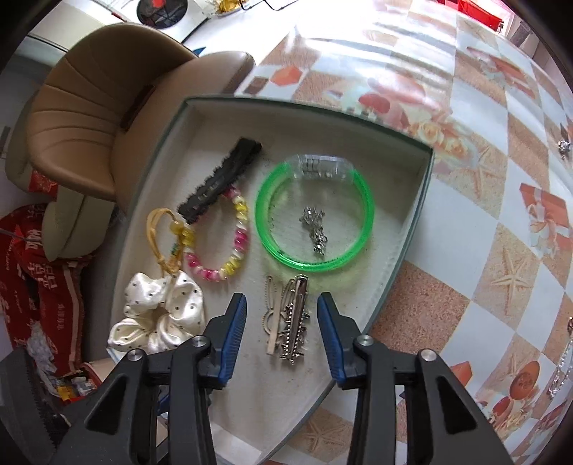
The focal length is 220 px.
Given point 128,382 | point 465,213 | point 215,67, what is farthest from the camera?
point 215,67

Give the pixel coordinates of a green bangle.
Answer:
(308, 267)

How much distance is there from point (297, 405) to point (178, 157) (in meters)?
0.247

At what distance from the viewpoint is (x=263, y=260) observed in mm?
156

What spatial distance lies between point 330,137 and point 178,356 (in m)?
0.153

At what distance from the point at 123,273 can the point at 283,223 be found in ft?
0.559

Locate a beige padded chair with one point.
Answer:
(90, 118)

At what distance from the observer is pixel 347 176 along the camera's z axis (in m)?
0.131

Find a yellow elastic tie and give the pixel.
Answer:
[172,233]

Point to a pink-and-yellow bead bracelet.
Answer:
[242, 233]

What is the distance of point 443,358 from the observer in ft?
0.362

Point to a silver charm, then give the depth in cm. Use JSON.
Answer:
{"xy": [313, 229], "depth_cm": 14.4}

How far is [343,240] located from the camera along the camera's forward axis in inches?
5.48

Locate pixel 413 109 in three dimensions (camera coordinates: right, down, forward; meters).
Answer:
(0.107, -0.110, 0.129)

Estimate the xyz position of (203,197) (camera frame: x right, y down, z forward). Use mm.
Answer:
(-58, -36, 157)

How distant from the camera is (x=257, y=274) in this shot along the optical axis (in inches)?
6.17

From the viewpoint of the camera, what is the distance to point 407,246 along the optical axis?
10.1cm

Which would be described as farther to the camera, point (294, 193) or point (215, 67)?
point (215, 67)

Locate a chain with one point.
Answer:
[561, 372]

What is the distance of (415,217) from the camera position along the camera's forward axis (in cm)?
10.0

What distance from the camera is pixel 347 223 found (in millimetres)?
139

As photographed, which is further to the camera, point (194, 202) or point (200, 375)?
point (194, 202)
